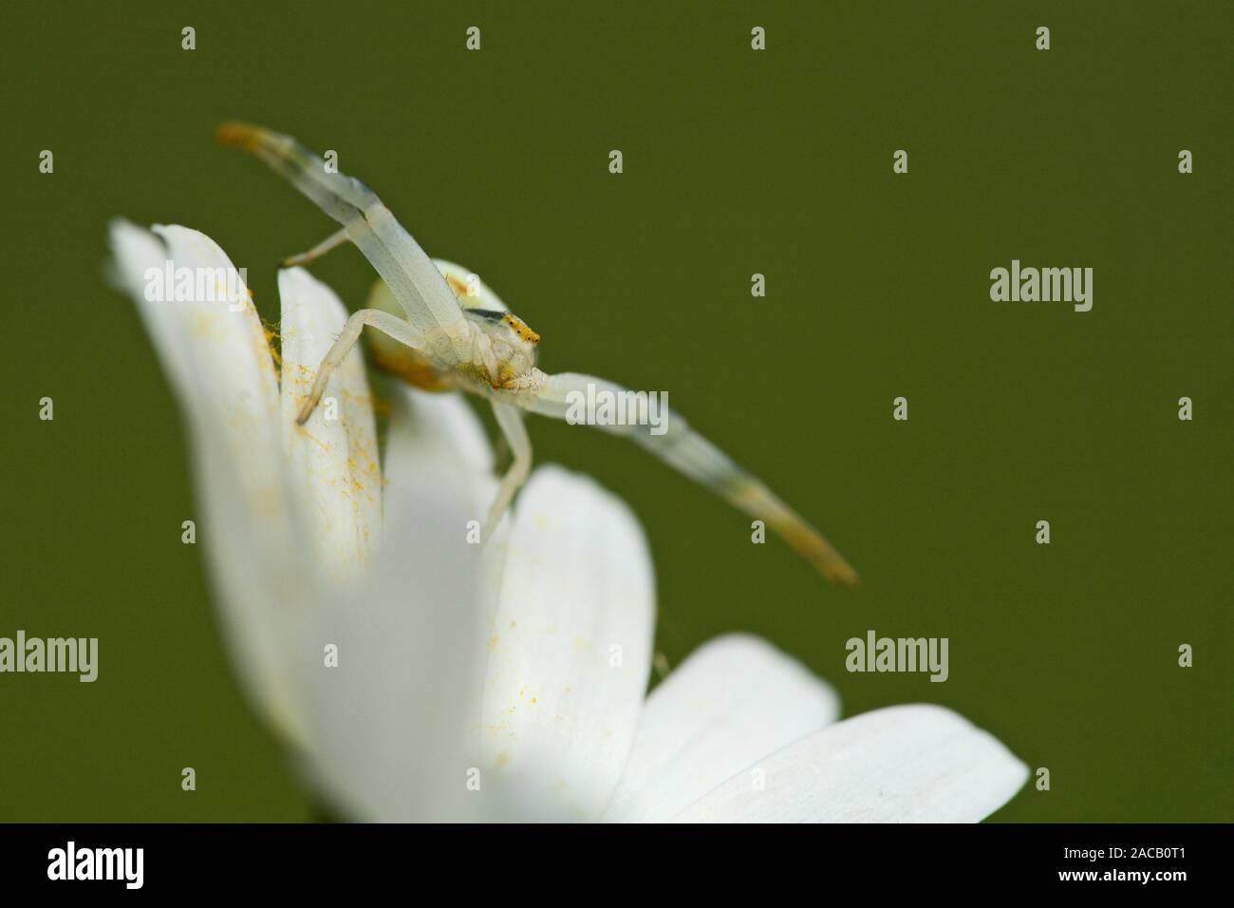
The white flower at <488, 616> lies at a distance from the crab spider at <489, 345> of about 0.008m.
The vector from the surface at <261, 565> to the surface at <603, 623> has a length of 0.019m.
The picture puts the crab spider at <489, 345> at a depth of 0.061m.
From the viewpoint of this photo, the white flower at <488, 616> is 0.060m away.
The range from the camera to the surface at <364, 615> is 0.048m.
